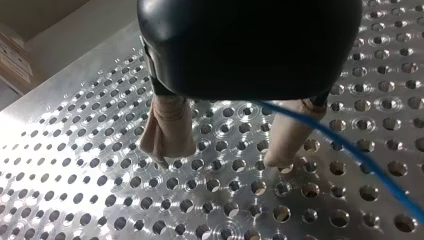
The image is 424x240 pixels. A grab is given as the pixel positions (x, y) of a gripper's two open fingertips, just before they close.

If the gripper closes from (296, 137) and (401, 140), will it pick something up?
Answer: Yes

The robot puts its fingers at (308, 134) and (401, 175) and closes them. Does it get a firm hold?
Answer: Yes

